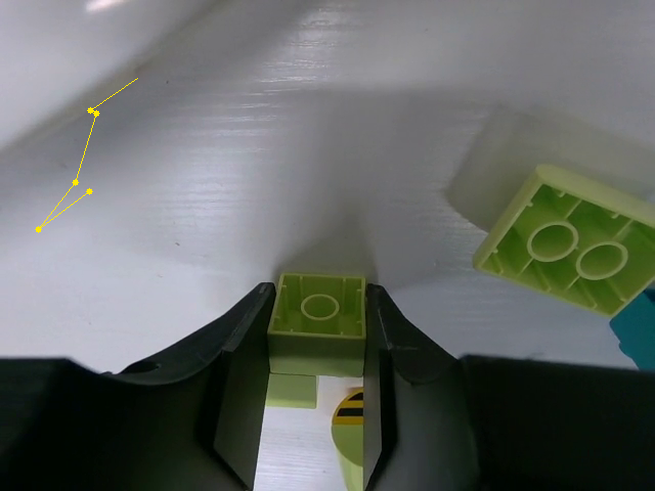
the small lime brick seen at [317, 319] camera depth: 131 millimetres
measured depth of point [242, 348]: 92 millimetres
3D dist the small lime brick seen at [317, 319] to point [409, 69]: 79 millimetres
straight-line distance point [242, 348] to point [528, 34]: 105 millimetres
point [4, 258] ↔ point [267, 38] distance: 141 millimetres
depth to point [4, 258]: 161 millimetres
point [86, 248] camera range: 154 millimetres
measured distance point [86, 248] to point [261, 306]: 84 millimetres
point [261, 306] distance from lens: 118 millimetres
